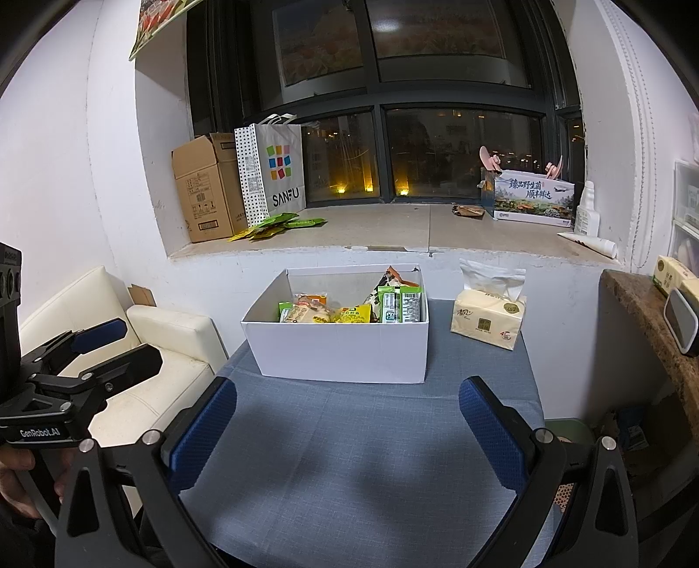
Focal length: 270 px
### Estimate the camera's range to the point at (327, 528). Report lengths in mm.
223

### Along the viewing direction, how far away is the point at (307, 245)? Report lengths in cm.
66.6

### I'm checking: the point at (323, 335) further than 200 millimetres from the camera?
Yes.

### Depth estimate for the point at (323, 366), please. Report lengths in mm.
415

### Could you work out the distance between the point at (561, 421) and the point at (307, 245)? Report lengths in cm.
105.9

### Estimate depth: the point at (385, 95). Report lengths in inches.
31.6

